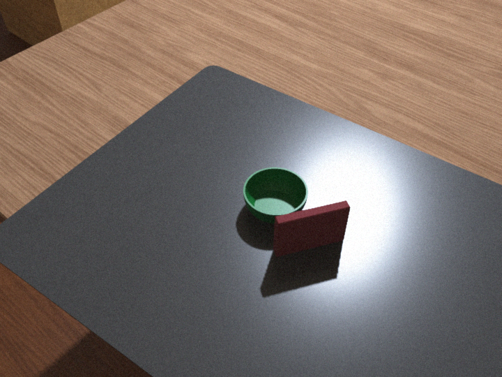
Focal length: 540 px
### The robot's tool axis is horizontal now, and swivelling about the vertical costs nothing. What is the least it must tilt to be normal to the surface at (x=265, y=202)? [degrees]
Roughly 90 degrees

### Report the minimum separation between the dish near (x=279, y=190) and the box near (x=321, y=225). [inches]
Roughly 0.8 inches

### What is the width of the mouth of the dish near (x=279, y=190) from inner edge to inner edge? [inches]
Roughly 2.5 inches

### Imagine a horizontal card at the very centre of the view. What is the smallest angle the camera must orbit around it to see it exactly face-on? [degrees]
Roughly 43 degrees

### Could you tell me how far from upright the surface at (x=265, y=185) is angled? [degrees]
Roughly 33 degrees

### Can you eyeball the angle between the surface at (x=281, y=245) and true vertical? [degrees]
Roughly 0 degrees

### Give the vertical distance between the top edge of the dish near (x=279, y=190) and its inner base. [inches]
Roughly 1.0 inches

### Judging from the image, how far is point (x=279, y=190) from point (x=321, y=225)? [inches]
Roughly 3.5 inches

